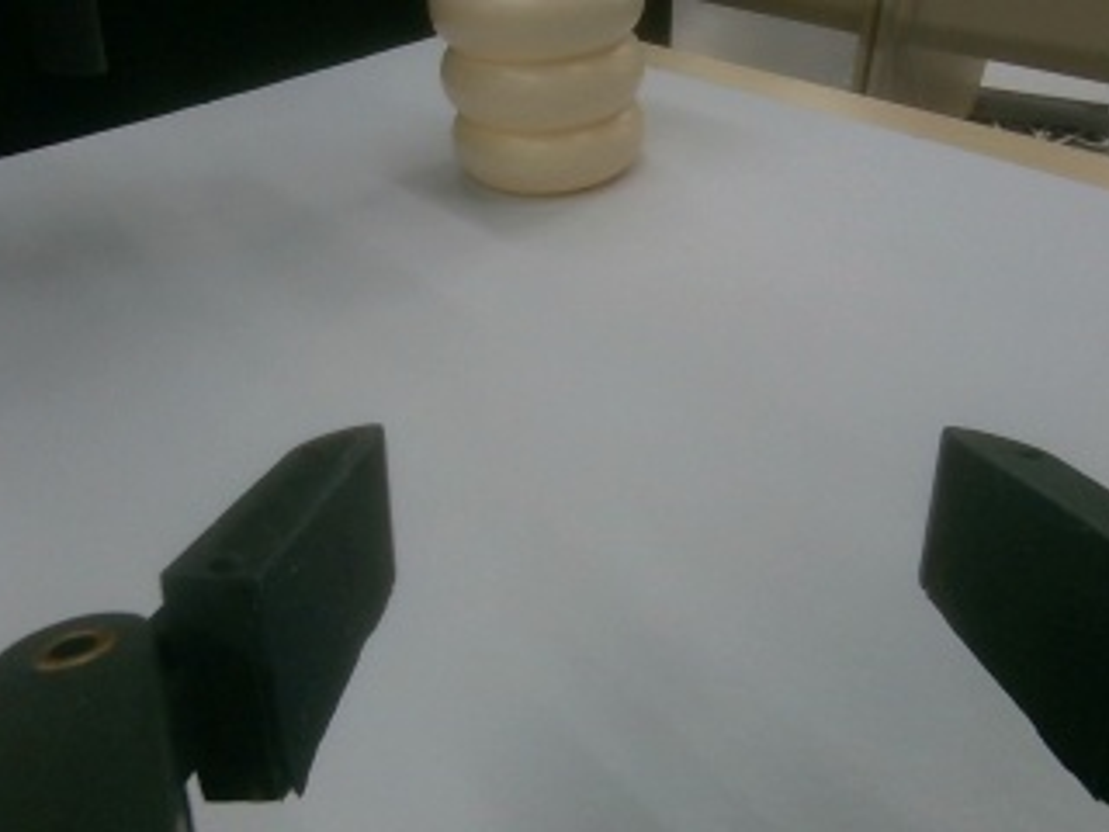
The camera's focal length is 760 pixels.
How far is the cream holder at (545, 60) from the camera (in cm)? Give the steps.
True span ≈ 8.9 cm
Opposite edges: (452, 97), (632, 97)
Span in pixels = 632 - 452 = 180 px
Depth = focal length × true span / span in pixels = 760 × 8.9 / 180 = 37.6 cm
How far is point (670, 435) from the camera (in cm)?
25.0
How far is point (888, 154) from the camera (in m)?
0.406
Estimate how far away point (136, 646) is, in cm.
6.2
